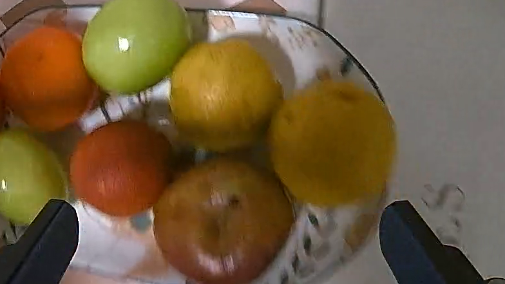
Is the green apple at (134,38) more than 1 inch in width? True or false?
true
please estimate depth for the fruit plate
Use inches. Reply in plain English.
It's about 8.3 inches away.
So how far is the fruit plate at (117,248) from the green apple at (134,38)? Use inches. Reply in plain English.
Straight line: 4.6 inches.
